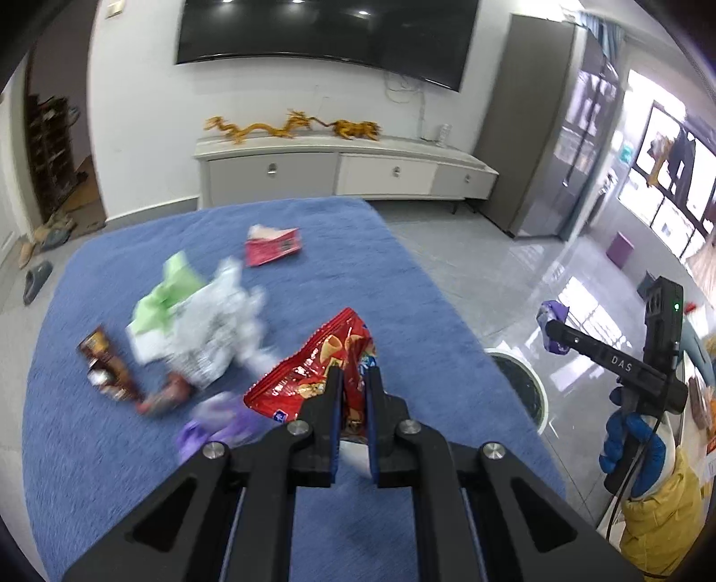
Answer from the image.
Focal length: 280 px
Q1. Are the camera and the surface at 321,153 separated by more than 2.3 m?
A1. no

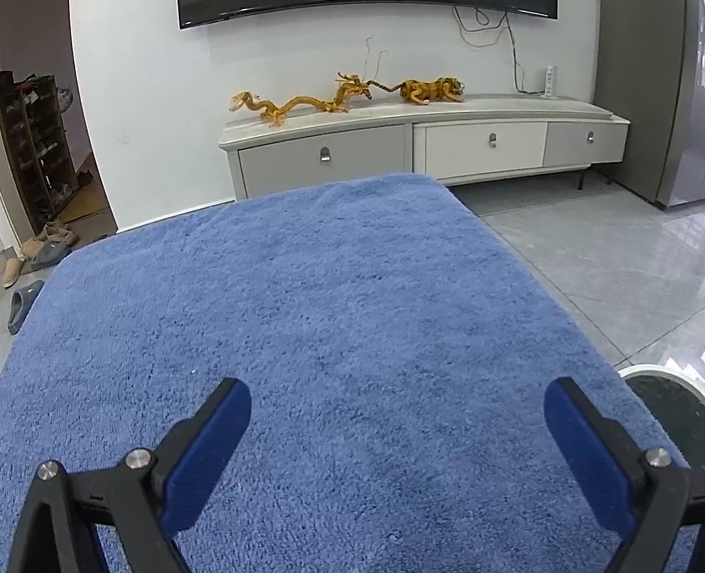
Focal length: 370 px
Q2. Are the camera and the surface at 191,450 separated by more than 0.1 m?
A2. no

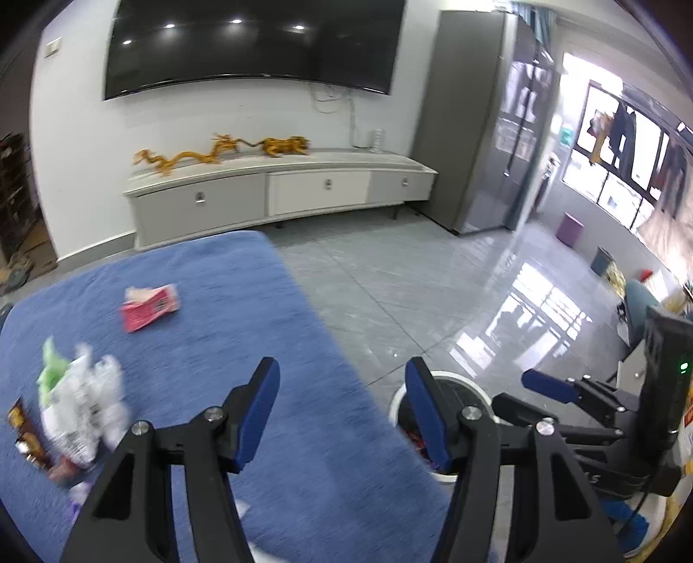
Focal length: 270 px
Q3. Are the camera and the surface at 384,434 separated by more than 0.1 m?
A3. yes

